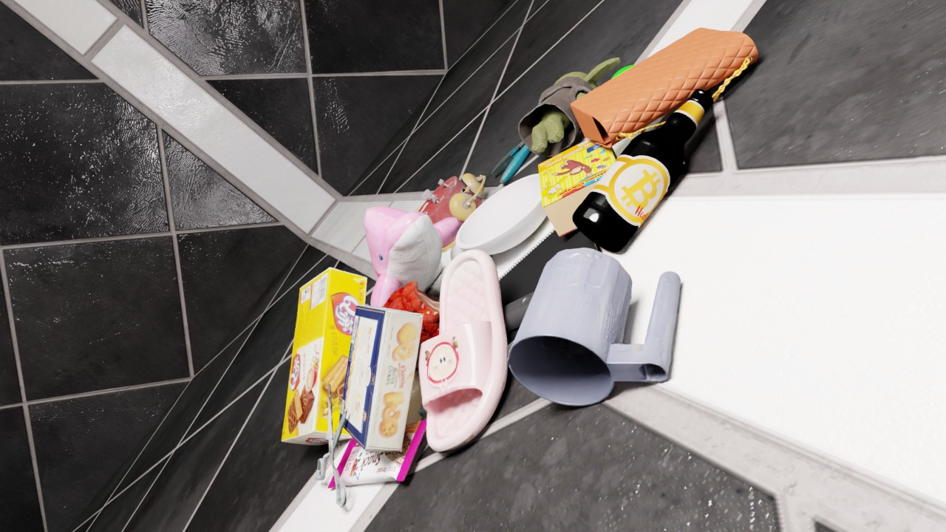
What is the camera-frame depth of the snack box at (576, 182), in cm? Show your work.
Edge pixels: (609, 148), (559, 236)
True size parallel to the image plane ≈ 11.5 cm
Size in pixels = √((609 − 559)² + (236 − 148)²) = 101 px
Focal length ≈ 680 px
Depth = focal length × true size / size in pixels = 680 × 11.5 / 101 = 77.4 cm
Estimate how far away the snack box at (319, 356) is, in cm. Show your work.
Edge pixels: (335, 268), (311, 444)
True size parallel to the image plane ≈ 25.0 cm
Size in pixels = √((335 − 311)² + (444 − 268)²) = 178 px
Depth = focal length × true size / size in pixels = 680 × 25.0 / 178 = 95.5 cm
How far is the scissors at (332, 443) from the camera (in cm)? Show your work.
Edge pixels: (329, 386), (344, 507)
True size parallel to the image plane ≈ 14.3 cm
Size in pixels = √((344 − 329)² + (507 − 386)²) = 122 px
Depth = focal length × true size / size in pixels = 680 × 14.3 / 122 = 79.7 cm
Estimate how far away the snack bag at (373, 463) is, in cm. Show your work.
Edge pixels: (336, 466), (421, 442)
True size parallel to the image plane ≈ 10.0 cm
Size in pixels = √((421 − 336)² + (466 − 442)²) = 88 px
Depth = focal length × true size / size in pixels = 680 × 10.0 / 88 = 77.3 cm
